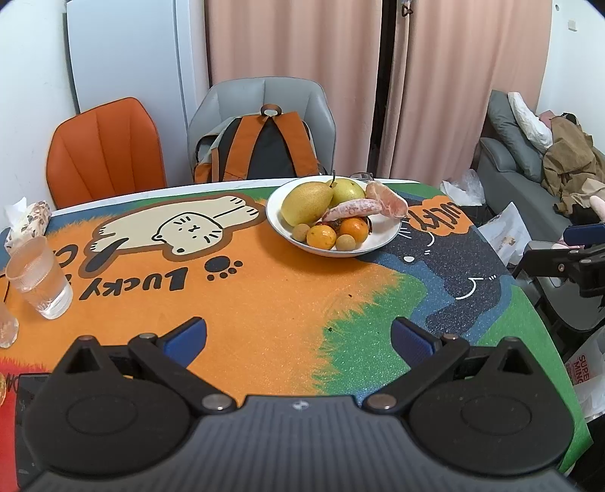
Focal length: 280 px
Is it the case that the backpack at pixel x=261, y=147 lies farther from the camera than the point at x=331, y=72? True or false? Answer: False.
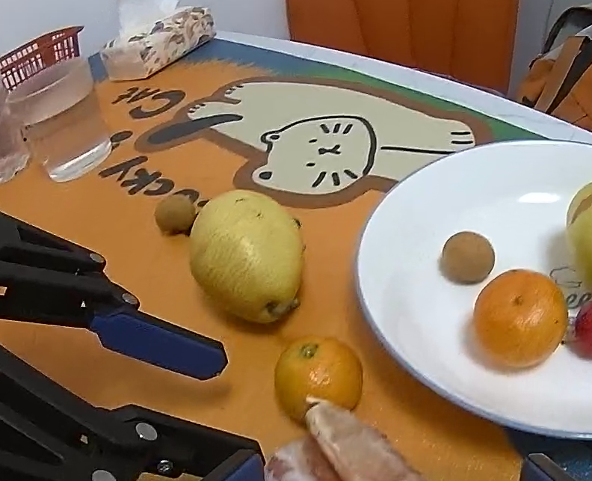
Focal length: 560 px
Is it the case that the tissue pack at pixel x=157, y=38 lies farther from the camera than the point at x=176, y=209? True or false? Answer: True.
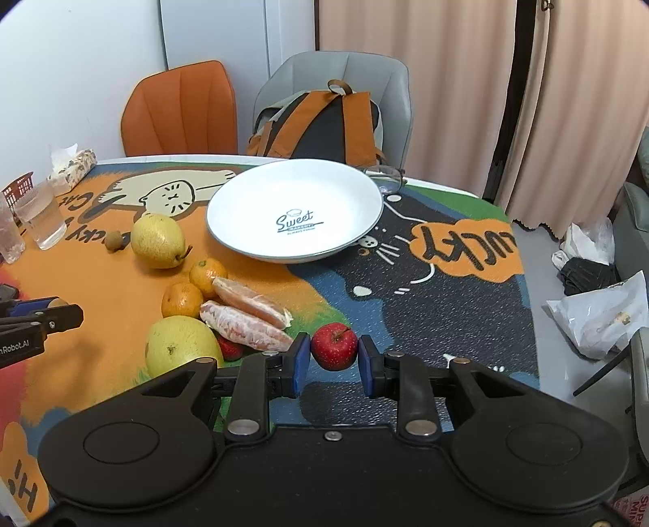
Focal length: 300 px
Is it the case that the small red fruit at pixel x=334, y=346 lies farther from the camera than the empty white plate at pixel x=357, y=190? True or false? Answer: False.
